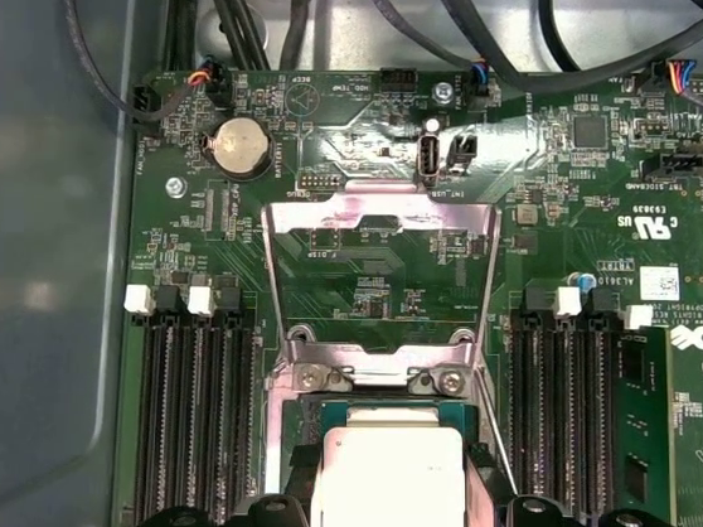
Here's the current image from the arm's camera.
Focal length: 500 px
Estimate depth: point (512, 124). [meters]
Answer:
0.174 meters
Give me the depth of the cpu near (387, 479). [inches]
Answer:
5.6 inches
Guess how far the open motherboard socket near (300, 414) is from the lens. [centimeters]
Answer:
16.7 centimeters
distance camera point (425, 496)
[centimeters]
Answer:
14.1 centimeters
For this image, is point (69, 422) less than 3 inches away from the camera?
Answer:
no
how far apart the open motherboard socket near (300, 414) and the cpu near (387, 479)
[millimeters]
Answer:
38 millimeters
